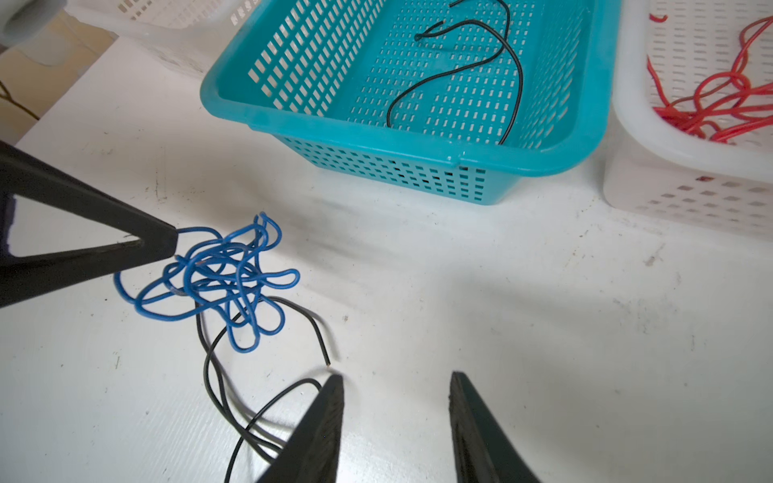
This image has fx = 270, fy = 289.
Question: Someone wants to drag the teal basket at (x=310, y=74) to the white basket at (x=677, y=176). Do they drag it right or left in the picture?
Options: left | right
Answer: right

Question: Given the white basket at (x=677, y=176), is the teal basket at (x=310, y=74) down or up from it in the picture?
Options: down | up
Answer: up

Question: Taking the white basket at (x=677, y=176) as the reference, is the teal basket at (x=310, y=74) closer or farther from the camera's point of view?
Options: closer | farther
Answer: farther

